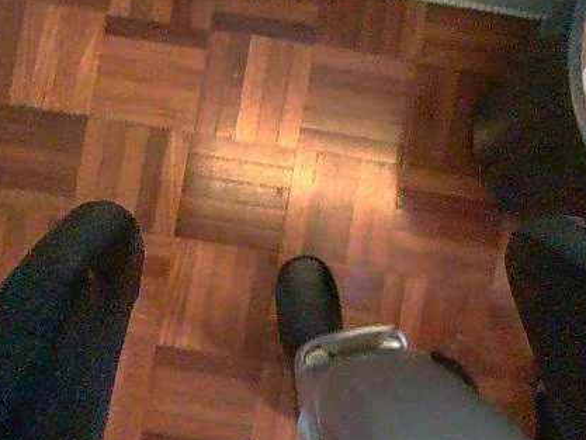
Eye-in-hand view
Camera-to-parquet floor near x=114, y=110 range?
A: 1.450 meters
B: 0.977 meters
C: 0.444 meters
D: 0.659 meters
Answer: D
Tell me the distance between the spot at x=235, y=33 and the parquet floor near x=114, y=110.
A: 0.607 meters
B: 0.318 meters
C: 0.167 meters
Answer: C
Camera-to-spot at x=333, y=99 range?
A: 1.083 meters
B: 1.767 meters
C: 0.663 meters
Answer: C
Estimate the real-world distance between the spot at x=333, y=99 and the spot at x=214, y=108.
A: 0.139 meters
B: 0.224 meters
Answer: A
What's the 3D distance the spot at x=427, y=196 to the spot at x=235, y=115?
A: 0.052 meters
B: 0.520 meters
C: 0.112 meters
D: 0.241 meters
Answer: D
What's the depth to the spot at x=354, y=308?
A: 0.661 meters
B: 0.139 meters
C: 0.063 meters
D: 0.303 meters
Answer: A
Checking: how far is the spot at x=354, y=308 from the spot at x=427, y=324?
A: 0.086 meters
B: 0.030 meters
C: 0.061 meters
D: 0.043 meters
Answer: A
